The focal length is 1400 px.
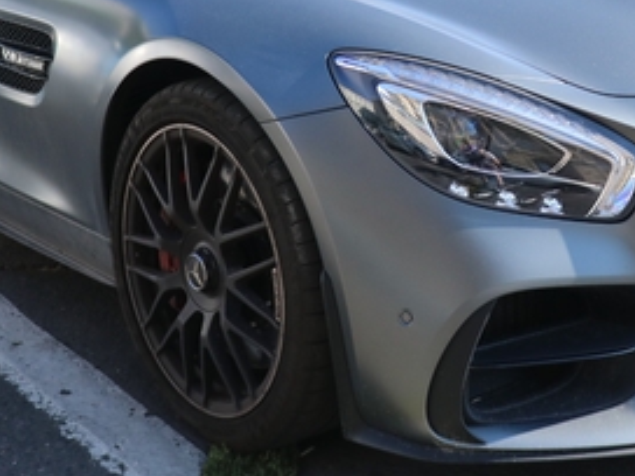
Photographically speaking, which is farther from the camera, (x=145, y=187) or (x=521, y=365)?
(x=145, y=187)

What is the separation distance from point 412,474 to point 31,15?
56.6 inches

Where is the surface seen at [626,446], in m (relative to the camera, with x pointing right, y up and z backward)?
(0.56, -0.38, -2.50)

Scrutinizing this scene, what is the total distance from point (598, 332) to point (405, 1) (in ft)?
2.52

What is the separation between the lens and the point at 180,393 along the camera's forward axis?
3037mm

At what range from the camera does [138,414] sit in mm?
3208

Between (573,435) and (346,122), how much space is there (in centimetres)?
70

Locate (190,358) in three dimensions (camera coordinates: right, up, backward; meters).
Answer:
(-0.27, -0.25, -3.02)

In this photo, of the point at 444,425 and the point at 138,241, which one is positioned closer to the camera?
the point at 444,425

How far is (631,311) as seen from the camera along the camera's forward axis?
2.57m

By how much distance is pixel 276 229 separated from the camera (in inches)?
104

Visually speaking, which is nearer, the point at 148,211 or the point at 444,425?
the point at 444,425

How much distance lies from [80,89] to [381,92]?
36.5 inches

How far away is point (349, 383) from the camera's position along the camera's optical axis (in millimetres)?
2631

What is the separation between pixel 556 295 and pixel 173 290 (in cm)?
89

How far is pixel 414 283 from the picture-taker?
8.07 feet

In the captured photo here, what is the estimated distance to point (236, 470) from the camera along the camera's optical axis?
284cm

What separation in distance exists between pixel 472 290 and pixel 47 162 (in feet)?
4.59

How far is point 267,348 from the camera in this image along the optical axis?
2760 mm

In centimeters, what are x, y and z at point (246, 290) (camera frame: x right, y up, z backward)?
(-14, -10, -281)

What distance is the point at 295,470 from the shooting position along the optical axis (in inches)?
113
